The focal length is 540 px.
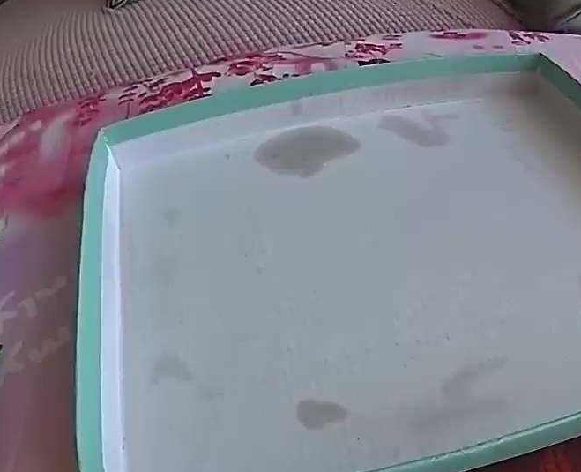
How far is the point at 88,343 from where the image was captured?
180 millimetres

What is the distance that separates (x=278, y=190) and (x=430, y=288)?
0.295 ft

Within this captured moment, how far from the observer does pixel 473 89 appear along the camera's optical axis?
0.321 metres

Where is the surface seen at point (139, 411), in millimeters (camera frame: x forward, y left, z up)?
(186, 55, -64)

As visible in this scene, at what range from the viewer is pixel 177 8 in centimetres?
44.9

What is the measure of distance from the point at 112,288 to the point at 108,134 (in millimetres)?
101

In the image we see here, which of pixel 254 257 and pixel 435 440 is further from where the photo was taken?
pixel 254 257

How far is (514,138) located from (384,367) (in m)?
0.171

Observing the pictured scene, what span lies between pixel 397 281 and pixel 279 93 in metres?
0.125

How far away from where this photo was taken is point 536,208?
0.249 meters

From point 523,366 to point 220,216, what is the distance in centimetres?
14.8

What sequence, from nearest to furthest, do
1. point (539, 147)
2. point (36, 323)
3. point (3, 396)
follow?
point (3, 396), point (36, 323), point (539, 147)

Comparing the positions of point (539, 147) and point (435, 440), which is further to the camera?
point (539, 147)

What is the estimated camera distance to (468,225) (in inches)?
9.51

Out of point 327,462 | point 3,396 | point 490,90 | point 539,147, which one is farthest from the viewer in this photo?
point 490,90

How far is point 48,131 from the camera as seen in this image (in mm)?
334

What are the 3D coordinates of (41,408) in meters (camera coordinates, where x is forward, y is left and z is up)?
(0.190, 0.098, -0.066)

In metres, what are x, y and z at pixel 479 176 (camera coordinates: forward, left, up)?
(0.265, -0.096, 0.034)

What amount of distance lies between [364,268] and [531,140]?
0.466 ft

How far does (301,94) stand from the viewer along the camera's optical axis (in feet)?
0.946

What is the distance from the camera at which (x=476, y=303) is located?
211 mm

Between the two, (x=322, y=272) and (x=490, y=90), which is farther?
(x=490, y=90)

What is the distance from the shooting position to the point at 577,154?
0.275m
